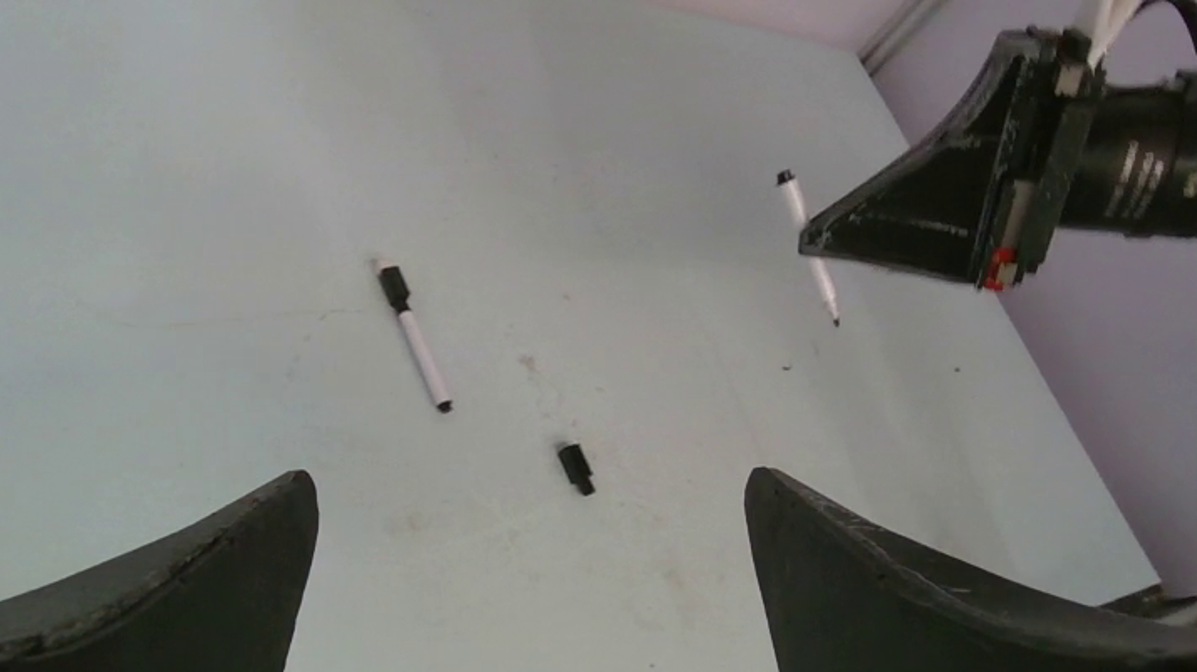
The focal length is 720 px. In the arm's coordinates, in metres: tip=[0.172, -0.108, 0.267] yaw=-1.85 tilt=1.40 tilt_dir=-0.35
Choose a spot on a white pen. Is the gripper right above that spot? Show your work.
White pen: at (398, 290)
Spot straight below the gripper: (334, 670)
Offset right in the picture: about 0.006 m
Offset up in the picture: about 0.232 m
Picture right, in the arm's axes = (cos(yaw), sin(yaw)) = (cos(-1.85), sin(-1.85)) = (-0.276, -0.961)
Picture up, in the arm's axes = (-sin(yaw), cos(yaw)) = (0.961, -0.276)
Move = offset right * picture right + offset up * picture up = 0.006 * (-0.276, -0.961) + 0.232 * (0.961, -0.276) = (0.221, -0.070) m
Target = tip + move = (0.172, -0.108) + (0.221, -0.070) = (0.393, -0.178) m
Distance to move = sqrt(0.221^2 + (-0.070)^2) = 0.232 m
Lined up (within 0.02 m)? 0.232 >= 0.02, so no
